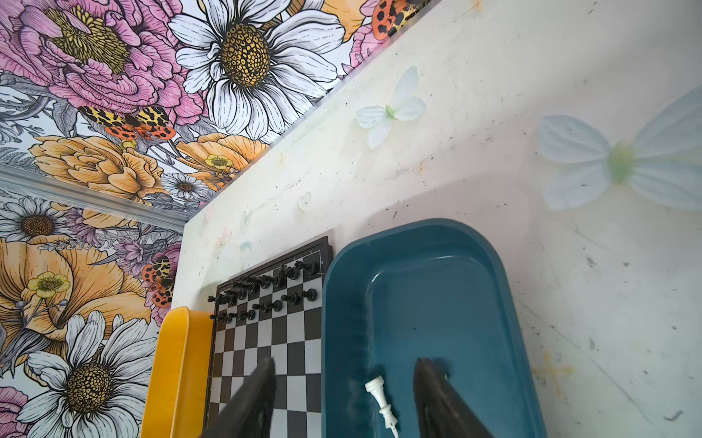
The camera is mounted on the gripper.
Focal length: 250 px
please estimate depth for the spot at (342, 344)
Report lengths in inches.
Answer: Looks like 10.0in.
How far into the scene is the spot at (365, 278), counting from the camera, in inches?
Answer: It's about 11.3in away.
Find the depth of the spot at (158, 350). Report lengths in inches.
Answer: Looks like 21.1in.
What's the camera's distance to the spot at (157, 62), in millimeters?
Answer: Roughly 414mm from the viewpoint.
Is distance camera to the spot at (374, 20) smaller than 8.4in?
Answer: No.
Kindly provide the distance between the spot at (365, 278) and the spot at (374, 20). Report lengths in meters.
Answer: 0.378m
